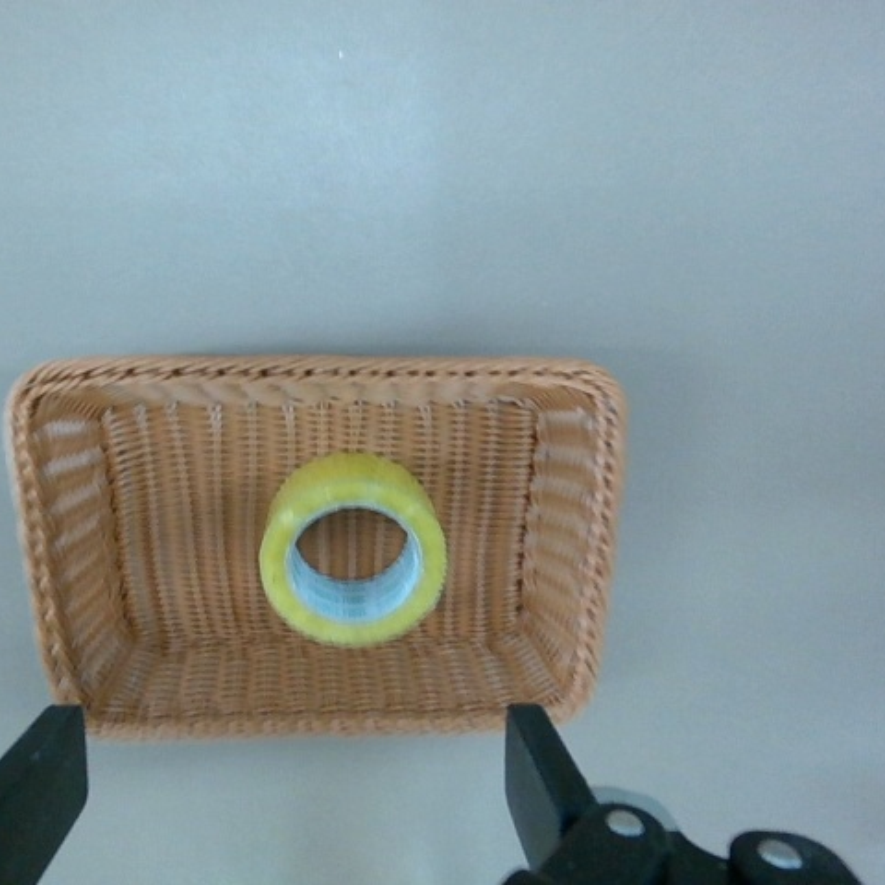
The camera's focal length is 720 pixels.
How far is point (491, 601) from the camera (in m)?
0.500
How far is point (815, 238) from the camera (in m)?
0.429
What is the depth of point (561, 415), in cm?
44.2
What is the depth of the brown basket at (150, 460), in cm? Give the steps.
Real span: about 34.4 cm
Opposite edges: (24, 549), (612, 541)
Apparent span = sqrt((612 - 24)^2 + (549 - 541)^2) = 588 px
Distance from the camera = focal length * real span / apparent span = 720 * 34.4 / 588 = 42.1 cm
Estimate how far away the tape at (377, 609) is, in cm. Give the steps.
Real span: about 12.1 cm
Opposite edges: (353, 454), (353, 646)
Apparent span = 646 - 454 = 192 px
Distance from the camera = focal length * real span / apparent span = 720 * 12.1 / 192 = 45.4 cm
